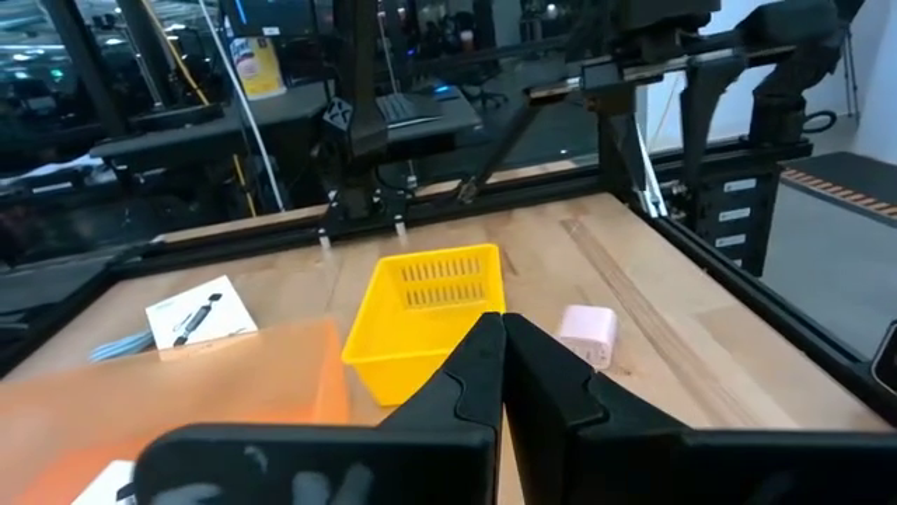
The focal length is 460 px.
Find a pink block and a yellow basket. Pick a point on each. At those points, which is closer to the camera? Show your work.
Pink block: at (586, 331), depth ≈ 33.9 cm
Yellow basket: at (435, 288), depth ≈ 43.6 cm
Comparison: 33.9 < 43.6
Answer: pink block
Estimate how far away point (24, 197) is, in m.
1.68
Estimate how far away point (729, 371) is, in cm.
31.8
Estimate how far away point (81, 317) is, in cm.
55.6
